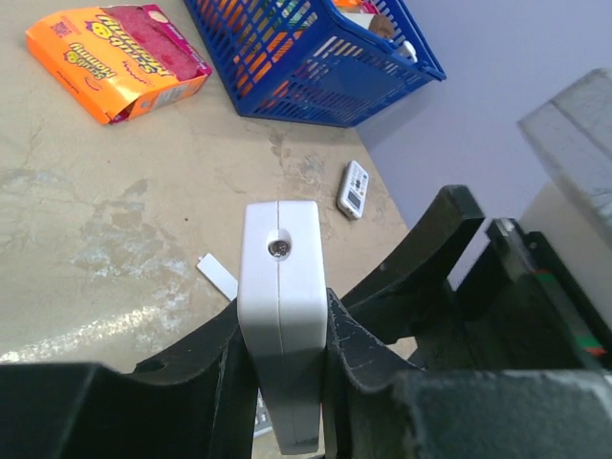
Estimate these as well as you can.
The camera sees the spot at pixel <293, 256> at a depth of 8.8 cm.
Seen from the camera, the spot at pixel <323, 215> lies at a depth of 58.3 cm.
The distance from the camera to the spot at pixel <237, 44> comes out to 50.7 cm.
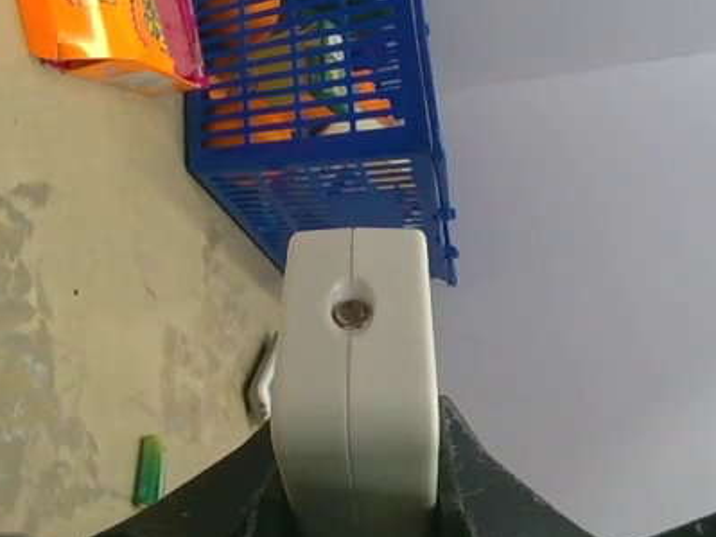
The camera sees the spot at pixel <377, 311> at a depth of 9.0 cm.
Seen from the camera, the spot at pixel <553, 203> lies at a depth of 91.9 cm.
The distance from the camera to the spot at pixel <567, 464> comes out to 81.8 cm.
